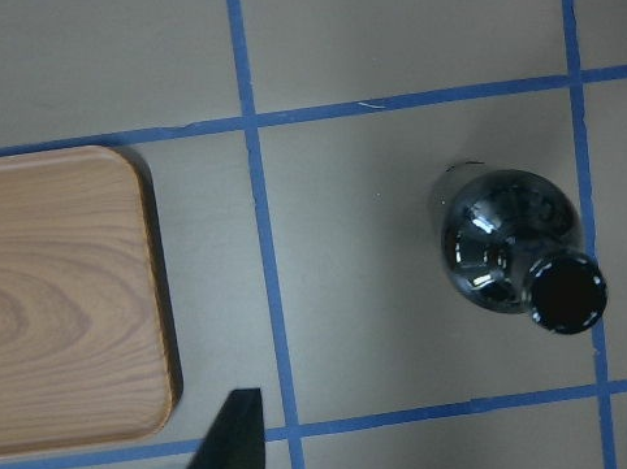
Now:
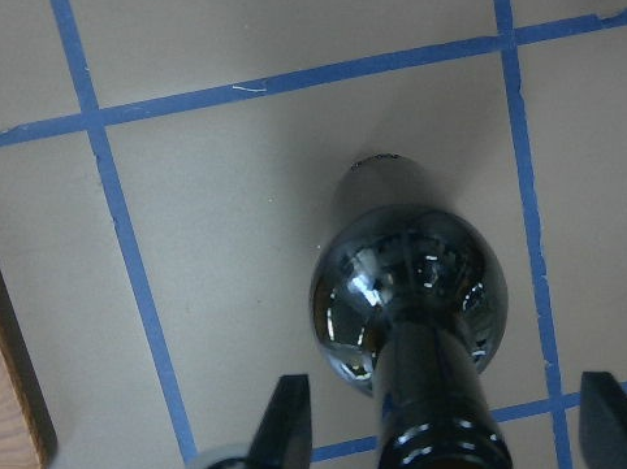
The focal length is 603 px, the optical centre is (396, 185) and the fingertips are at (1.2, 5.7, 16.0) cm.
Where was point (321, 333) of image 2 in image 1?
[452, 263]
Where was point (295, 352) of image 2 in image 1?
[389, 322]
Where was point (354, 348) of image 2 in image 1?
[478, 266]
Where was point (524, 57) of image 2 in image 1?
[588, 93]
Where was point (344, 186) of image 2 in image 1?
[441, 184]
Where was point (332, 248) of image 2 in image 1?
[453, 206]
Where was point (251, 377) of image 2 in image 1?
[351, 340]
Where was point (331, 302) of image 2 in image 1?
[458, 240]
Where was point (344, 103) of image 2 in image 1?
[443, 120]
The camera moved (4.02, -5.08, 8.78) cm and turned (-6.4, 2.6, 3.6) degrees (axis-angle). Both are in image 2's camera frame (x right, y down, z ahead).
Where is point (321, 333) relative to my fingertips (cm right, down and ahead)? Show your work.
In image 1: (452, 263)
Lens distortion: small
With the camera's turn undone = (452, 263) rotated by (6.4, -2.6, -3.6) degrees = (427, 192)
Parallax in y = 192 - 333 = -141 px
Pixels from centre = 192 - 185 = 7 px
Depth = (focal length * move down - pixels from centre * move ahead) / parallax = (603 * (-5.08) - 7 * 8.78) / (-141) = (-3063.24 - 61.46) / (-141) = -3124.7 / (-141) = 22.2 cm
Right of the camera = (x - centre x) * depth / focal length = (321 - 396) * 22.2 / 603 = -2.8 cm
Down from the camera = (y - centre y) * depth / focal length = (333 - 185) * 22.2 / 603 = 5.4 cm
Offset = (right, down, depth) - fingertips = (-2.8, 5.4, 22.2) - (1.2, 5.7, 16.0) = (-4.0, -0.3, 6.2) cm
Between the fingers? no
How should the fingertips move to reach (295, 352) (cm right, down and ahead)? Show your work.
In image 1: (389, 322)
Lens distortion: small
With the camera's turn undone = (389, 322) rotated by (6.4, -2.6, -3.6) degrees = (368, 254)
Parallax in y = 254 - 352 = -98 px
Pixels from centre = 254 - 185 = 69 px
Depth = (focal length * move down - pixels from centre * move ahead) / parallax = (603 * (-5.08) - 69 * 8.78) / (-98) = (-3063.24 - 605.82) / (-98) = -3669.06 / (-98) = 37.4 cm
Right of the camera = (x - centre x) * depth / focal length = (295 - 396) * 37.4 / 603 = -6.3 cm
Down from the camera = (y - centre y) * depth / focal length = (352 - 185) * 37.4 / 603 = 10.4 cm
Offset = (right, down, depth) - fingertips = (-6.3, 10.4, 37.4) - (1.2, 5.7, 16.0) = (-7.5, 4.7, 21.4) cm
Between the fingers? no
